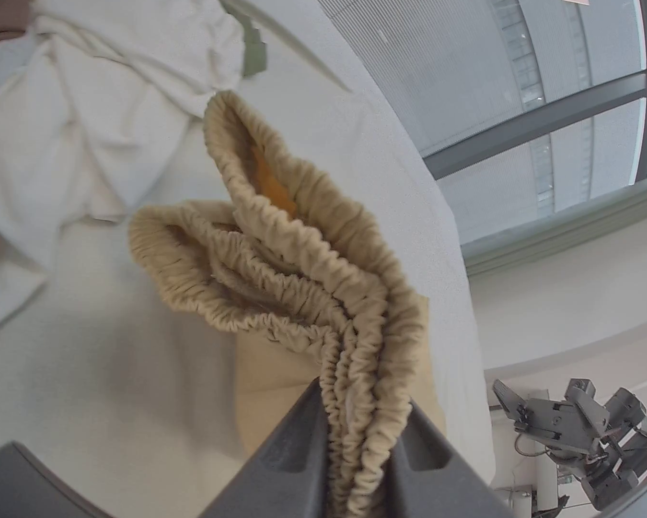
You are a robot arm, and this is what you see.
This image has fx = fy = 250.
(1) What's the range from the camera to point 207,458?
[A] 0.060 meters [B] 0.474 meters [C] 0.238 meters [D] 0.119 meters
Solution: [D] 0.119 meters
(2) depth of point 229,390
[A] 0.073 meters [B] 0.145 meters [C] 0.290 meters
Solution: [B] 0.145 meters
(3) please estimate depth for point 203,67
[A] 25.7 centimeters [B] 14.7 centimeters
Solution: [B] 14.7 centimeters
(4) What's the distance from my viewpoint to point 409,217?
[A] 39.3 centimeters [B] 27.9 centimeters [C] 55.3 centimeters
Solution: [C] 55.3 centimeters
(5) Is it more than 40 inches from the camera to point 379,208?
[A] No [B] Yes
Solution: [A] No
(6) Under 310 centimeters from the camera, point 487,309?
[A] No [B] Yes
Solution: [B] Yes
